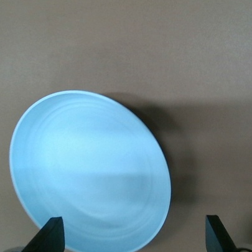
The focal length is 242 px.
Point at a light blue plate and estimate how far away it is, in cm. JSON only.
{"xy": [90, 172], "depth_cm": 29.1}
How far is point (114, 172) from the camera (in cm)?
28.1
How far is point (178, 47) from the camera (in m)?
0.238
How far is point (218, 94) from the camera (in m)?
0.235
